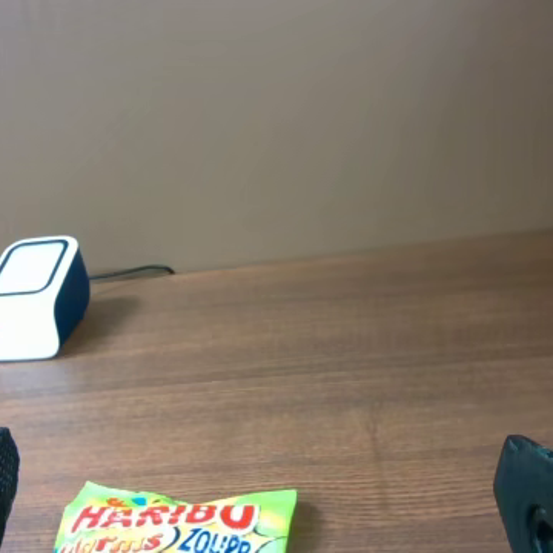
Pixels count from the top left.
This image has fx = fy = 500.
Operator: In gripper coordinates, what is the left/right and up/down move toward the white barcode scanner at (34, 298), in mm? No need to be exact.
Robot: 218 to the left and 150 down
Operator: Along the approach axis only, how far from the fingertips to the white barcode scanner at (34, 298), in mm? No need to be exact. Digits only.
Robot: 355
